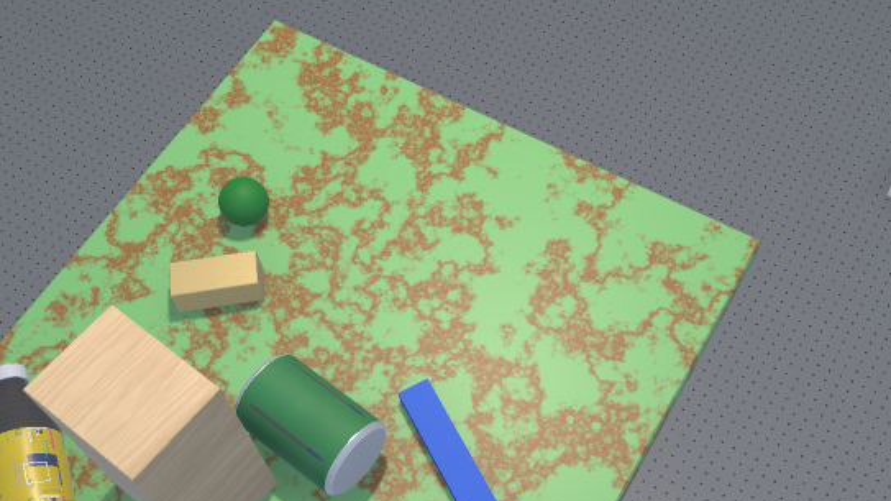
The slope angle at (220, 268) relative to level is 0°.
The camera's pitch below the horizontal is 59°.
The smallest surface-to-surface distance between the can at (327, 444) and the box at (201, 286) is 88 millimetres.
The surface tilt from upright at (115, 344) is 90°.
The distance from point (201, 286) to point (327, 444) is 218 millimetres.
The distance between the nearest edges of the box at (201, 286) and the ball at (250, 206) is 38 millimetres.
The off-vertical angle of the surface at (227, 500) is 0°.
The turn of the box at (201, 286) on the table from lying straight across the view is 7°.
